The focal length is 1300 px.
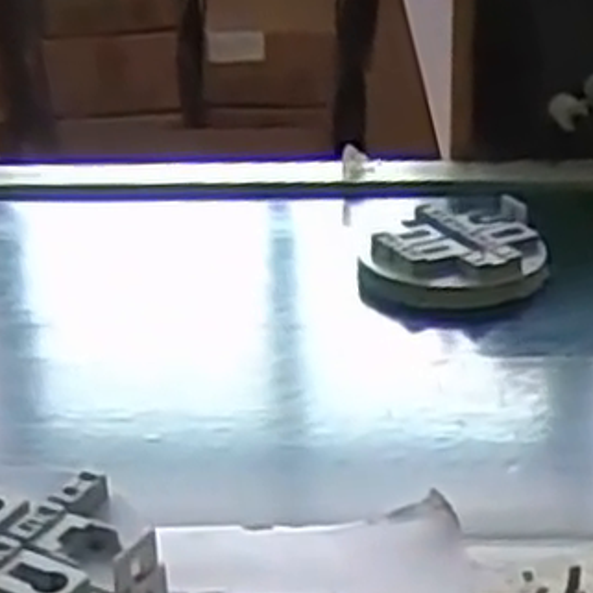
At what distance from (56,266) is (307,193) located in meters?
0.206

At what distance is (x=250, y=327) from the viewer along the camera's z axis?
1.011 metres

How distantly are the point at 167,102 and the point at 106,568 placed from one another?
2.216 m

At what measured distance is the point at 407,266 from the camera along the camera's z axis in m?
0.712

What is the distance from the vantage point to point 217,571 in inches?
19.63

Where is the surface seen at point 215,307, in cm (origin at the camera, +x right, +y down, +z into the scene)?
(-6.2, 0.9, 98.8)

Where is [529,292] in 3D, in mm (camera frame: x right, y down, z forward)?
(126, -2, 716)

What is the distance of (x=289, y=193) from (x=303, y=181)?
16mm

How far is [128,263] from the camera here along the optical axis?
37.31 inches

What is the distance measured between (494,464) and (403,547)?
24.21 inches

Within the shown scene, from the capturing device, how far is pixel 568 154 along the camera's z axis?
2.993 feet

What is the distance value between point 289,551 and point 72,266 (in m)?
0.495

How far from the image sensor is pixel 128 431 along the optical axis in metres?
1.056

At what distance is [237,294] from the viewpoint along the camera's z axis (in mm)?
975

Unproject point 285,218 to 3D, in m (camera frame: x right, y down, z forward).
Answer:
(-0.008, -0.052, 0.890)

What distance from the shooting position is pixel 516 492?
1.137 m

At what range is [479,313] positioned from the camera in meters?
0.706
